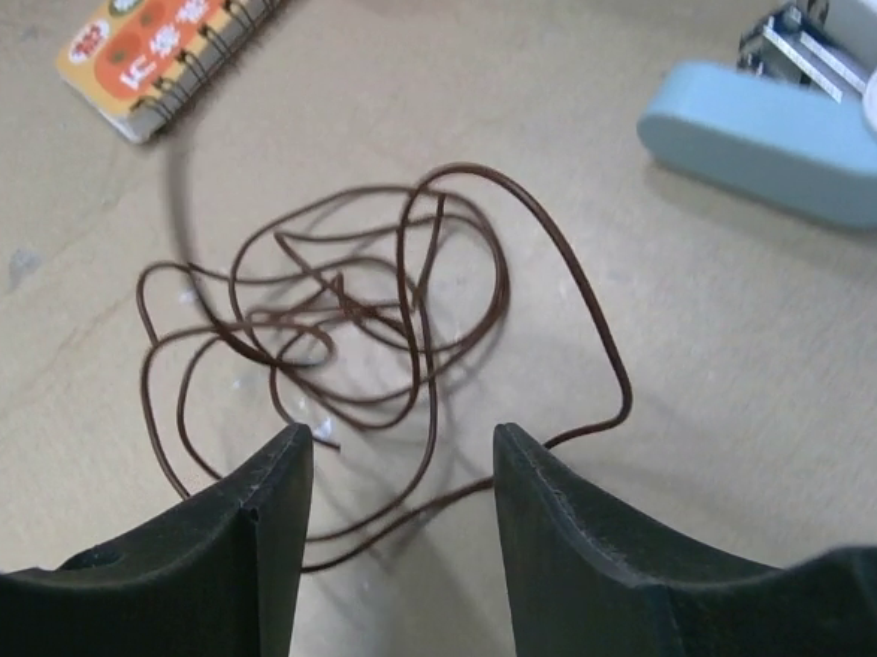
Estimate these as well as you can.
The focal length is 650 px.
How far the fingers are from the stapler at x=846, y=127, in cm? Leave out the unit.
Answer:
11.4
